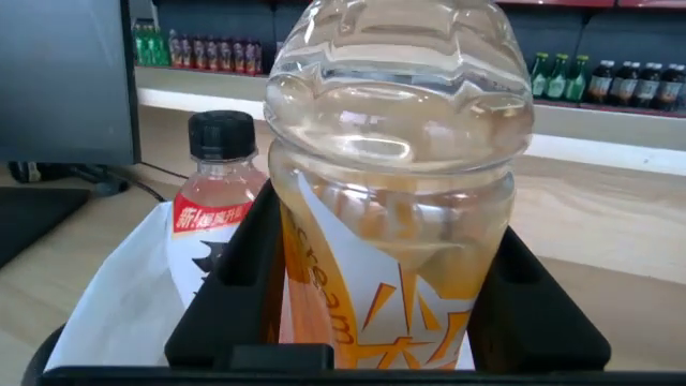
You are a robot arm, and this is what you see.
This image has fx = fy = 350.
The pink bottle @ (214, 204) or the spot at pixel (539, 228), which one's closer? the pink bottle @ (214, 204)
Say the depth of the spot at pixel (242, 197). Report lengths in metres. 0.17 metres
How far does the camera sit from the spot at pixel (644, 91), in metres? 1.31 metres
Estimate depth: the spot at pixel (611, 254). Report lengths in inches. 16 inches
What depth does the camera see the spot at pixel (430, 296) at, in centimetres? 8 centimetres
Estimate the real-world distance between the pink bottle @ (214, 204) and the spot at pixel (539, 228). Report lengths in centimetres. 40 centimetres
